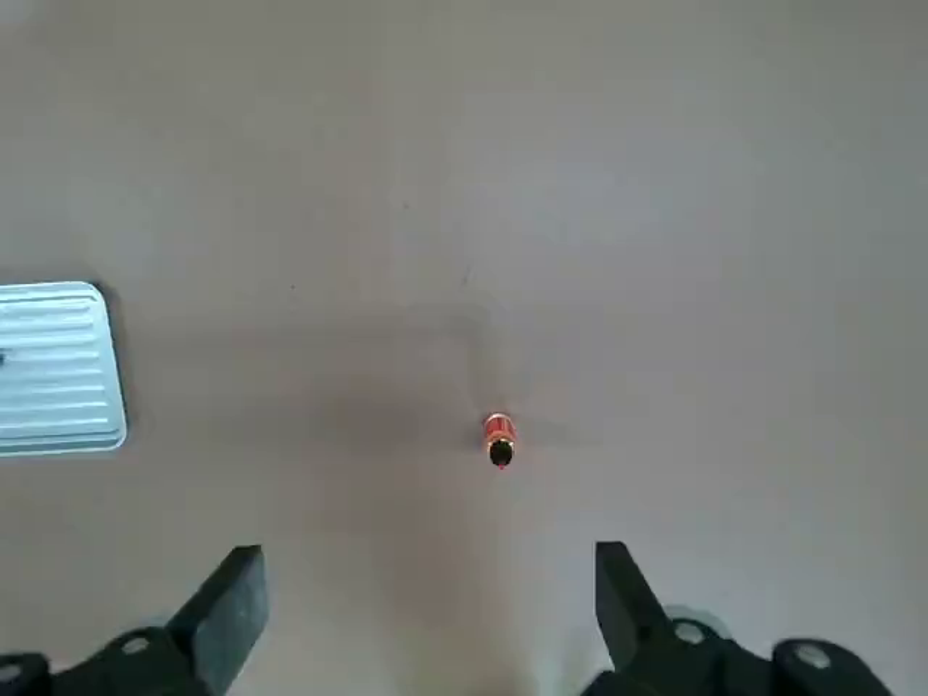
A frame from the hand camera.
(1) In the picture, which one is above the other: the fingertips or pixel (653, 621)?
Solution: the fingertips
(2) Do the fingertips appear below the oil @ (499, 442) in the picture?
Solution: yes
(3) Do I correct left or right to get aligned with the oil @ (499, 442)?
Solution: right
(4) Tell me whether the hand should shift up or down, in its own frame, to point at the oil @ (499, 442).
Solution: down
